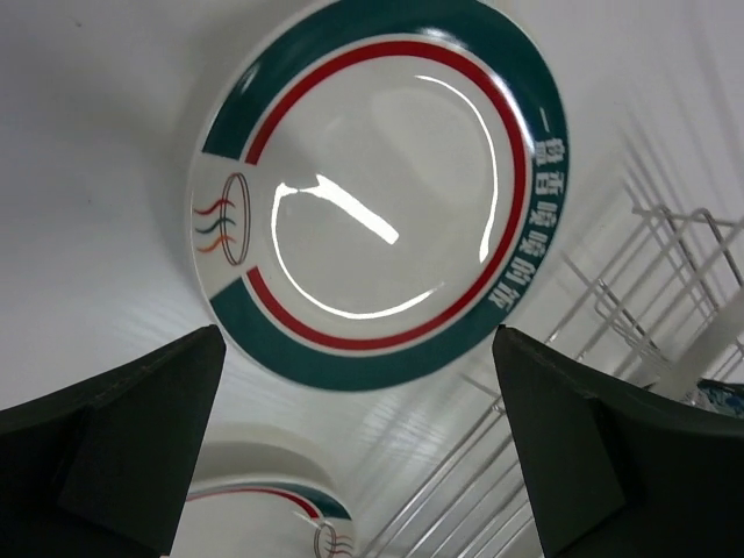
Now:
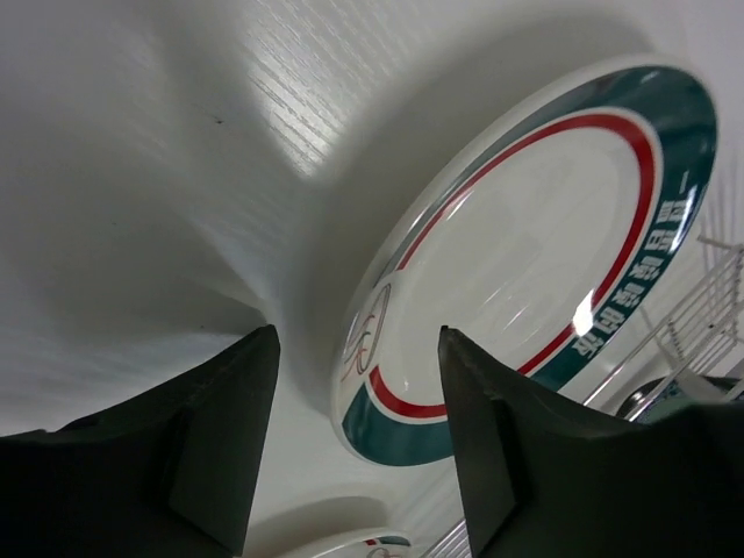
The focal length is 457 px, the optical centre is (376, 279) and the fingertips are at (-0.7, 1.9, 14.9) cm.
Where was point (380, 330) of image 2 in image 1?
[249, 229]
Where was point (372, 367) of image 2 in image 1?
[249, 267]
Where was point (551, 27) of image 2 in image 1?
out of view
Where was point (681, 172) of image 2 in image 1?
[537, 108]
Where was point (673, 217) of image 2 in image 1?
[551, 159]
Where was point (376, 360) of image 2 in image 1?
[252, 261]
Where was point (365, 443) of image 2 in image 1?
[254, 346]
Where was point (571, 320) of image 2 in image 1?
[484, 267]
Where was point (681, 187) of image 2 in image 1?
[545, 125]
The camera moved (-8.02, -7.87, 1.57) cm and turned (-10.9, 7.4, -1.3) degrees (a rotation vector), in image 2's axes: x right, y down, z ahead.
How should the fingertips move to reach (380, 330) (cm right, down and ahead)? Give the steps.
In image 1: (249, 229)
Lens distortion: small
Without the rotation = (249, 229) rotated by (10.9, -7.4, 1.3) degrees = (178, 129)
Disparity in x = 178 - 380 = -202 px
Pixels from centre = 178 - 376 = -198 px
Depth = (focal length * move right - pixels from centre * move ahead) / disparity = (457 * (-8.02) - (-198) * 1.57) / (-202) = (-3665.14 - (-310.86)) / (-202) = -3354.28 / (-202) = 16.6 cm
Right of the camera = (x - centre x) * depth / focal length = (380 - 376) * 16.6 / 457 = 0.1 cm
Down from the camera = (y - centre y) * depth / focal length = (330 - 279) * 16.6 / 457 = 1.9 cm
From the fingertips = (right, down, depth) - fingertips = (0.1, 1.9, 16.6) - (-0.7, 1.9, 14.9) = (0.8, 0.0, 1.7) cm
Between the fingers? maybe
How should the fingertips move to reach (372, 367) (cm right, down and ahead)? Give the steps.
In image 1: (249, 267)
Lens distortion: small
Without the rotation = (249, 267) rotated by (10.9, -7.4, 1.3) degrees = (180, 172)
Disparity in y = 172 - 367 = -195 px
Pixels from centre = 172 - 279 = -107 px
Depth = (focal length * move down - pixels from centre * move ahead) / disparity = (457 * (-7.87) - (-107) * 1.57) / (-195) = (-3596.59 - (-167.99)) / (-195) = -3428.6 / (-195) = 17.6 cm
Right of the camera = (x - centre x) * depth / focal length = (372 - 376) * 17.6 / 457 = -0.2 cm
Down from the camera = (y - centre y) * depth / focal length = (367 - 279) * 17.6 / 457 = 3.4 cm
From the fingertips = (right, down, depth) - fingertips = (-0.2, 3.4, 17.6) - (-0.7, 1.9, 14.9) = (0.5, 1.5, 2.7) cm
Between the fingers? no
